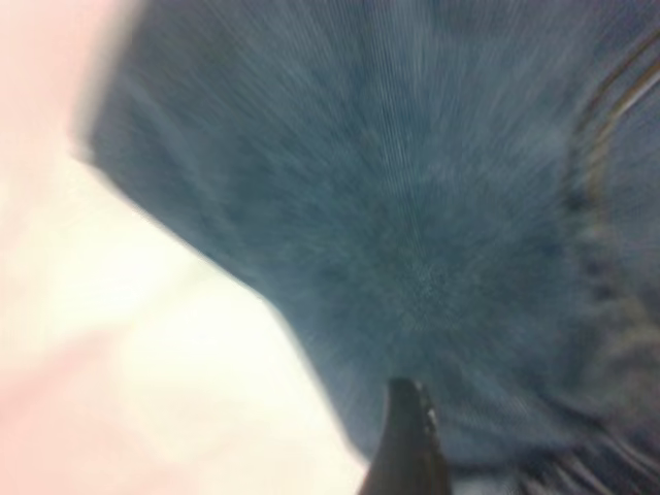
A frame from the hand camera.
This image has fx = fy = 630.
Measured from the camera, the point at <258, 387> is 295 mm away.
The point at <215, 239> and the point at <282, 302> sit about 40 mm from each other.
The point at <561, 304> sits 255 mm from the camera.
Measured in 3D, the distance from the point at <21, 452> to the point at <15, 239> is 116 mm.
The camera is separated from the point at <162, 361> by 301 mm.
Along the camera's viewing axis, the point at <21, 452> is 329 mm out.
Between the point at <258, 387> and the point at <162, 361>, the distance is 48 mm.
From the look of it, the point at <215, 239> is 270 mm from the camera.
